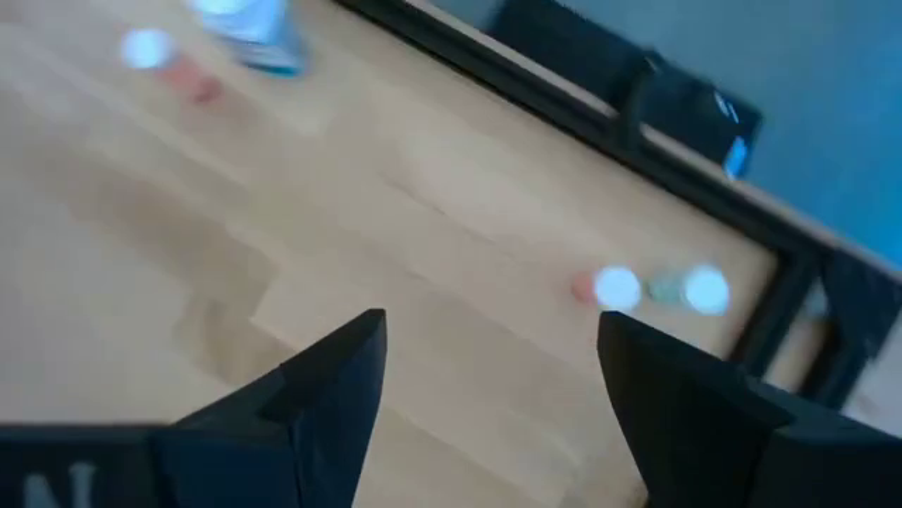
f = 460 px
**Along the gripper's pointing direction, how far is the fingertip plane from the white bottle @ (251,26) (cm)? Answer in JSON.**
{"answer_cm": 21.8}

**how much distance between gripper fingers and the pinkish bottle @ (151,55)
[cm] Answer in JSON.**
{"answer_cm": 30.5}

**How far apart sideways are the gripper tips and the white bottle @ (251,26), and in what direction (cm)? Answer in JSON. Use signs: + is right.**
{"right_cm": -13.6}

